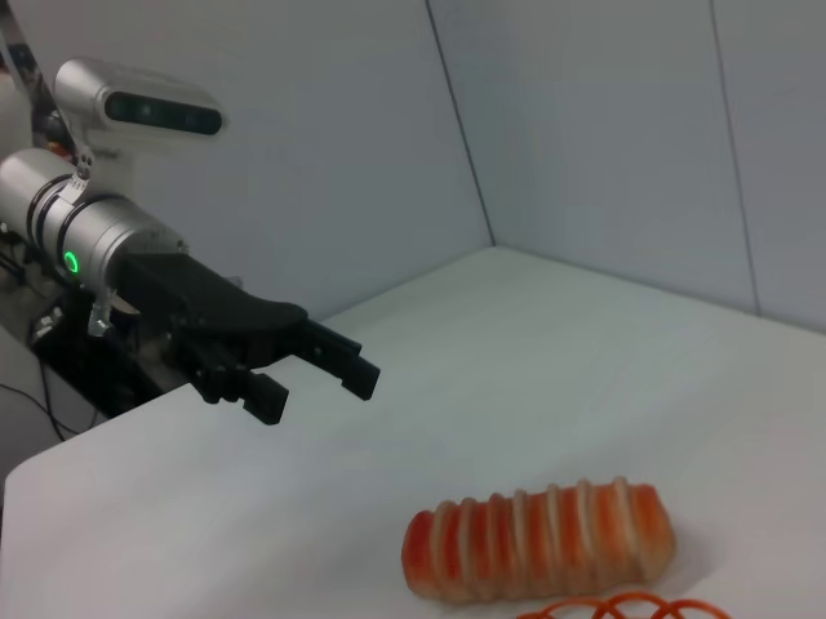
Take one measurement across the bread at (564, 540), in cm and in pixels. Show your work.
Physical span ≈ 14.3 cm
Edges: (403, 565), (671, 525)
Span in pixels = √((671 − 403)² + (565 − 525)²) = 271 px
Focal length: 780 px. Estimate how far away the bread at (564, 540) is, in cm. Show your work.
Distance from the camera = focal length × physical span ÷ span in pixels = 780 × 14.3 ÷ 271 = 41.2 cm
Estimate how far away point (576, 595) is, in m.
0.403
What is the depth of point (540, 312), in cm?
75.7
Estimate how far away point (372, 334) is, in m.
0.837
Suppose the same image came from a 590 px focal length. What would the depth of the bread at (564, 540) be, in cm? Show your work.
Distance from the camera = focal length × physical span ÷ span in pixels = 590 × 14.3 ÷ 271 = 31.1 cm
